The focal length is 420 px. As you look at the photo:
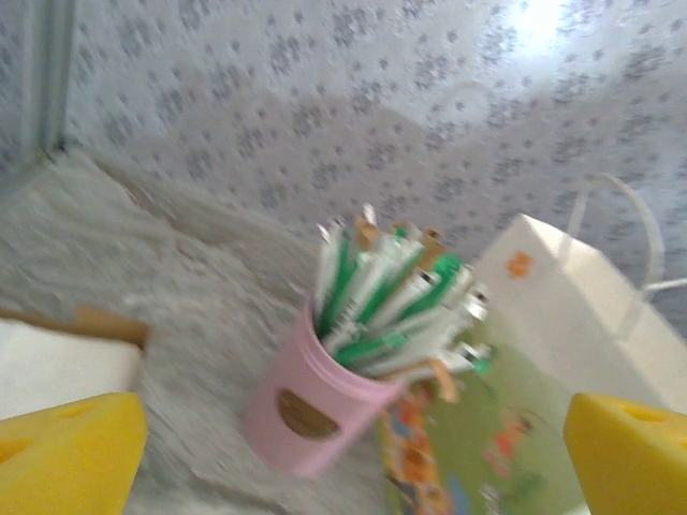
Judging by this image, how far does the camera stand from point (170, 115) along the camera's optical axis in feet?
1.88

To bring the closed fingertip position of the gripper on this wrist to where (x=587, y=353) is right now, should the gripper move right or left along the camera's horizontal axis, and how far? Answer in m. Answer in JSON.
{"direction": "right", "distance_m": 0.154}

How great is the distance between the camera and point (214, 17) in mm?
503

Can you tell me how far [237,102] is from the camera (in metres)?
0.56

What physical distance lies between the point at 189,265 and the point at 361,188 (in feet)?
0.89

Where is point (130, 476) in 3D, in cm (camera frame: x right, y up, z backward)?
(-4.7, -4.7, -8.9)

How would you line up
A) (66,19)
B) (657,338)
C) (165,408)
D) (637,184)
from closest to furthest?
(657,338) → (165,408) → (66,19) → (637,184)

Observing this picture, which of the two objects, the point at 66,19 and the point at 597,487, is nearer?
the point at 597,487

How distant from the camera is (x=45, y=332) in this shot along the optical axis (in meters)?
0.34

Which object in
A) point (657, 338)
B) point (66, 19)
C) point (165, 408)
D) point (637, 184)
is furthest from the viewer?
point (637, 184)

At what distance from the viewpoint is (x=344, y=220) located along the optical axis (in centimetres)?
67.1

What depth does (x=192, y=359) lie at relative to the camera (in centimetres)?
41.9

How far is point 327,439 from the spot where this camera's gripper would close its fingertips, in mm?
274

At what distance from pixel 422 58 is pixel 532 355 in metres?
0.39

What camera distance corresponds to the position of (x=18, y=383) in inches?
12.10

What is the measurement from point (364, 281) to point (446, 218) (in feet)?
1.27

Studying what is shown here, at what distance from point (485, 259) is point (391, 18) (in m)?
0.32

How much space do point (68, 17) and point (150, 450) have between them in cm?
50.0

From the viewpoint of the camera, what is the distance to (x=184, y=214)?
57.3 centimetres

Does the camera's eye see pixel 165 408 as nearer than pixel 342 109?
Yes

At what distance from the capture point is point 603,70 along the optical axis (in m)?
0.53

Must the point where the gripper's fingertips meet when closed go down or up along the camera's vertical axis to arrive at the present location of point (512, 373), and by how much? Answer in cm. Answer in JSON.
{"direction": "down", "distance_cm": 5.4}

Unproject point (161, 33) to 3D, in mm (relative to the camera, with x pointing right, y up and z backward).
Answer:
(-230, 276, -513)

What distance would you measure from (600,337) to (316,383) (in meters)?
0.19

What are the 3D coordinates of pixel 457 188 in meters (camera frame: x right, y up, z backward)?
(0.164, 0.105, -0.634)

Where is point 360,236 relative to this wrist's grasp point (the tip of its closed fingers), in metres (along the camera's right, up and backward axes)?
(0.007, 0.051, -0.227)

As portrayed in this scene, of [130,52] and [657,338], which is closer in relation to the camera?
[657,338]
